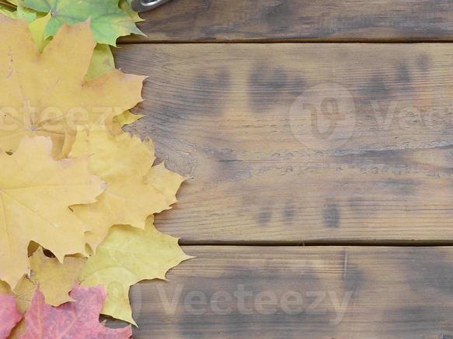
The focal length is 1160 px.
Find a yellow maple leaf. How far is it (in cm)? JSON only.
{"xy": [121, 181], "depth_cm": 80.4}
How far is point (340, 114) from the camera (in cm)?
83.8
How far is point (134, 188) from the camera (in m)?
0.806
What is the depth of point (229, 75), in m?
0.844
